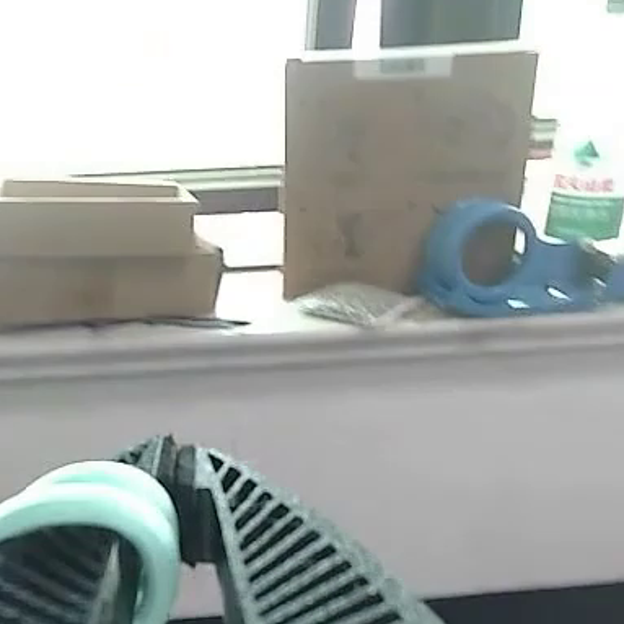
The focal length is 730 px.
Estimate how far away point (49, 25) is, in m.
0.931
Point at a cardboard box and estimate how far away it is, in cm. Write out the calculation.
Pixel: (411, 131)
Opposite edges: (285, 172), (523, 167)
Apparent span = √((523 - 285)² + (172 - 167)²) = 238 px
Physical span ≈ 18.3 cm
Distance = focal length × physical span / apparent span = 730 × 18.3 / 238 = 56.1 cm
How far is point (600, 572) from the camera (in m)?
0.621
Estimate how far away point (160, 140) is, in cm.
100.6
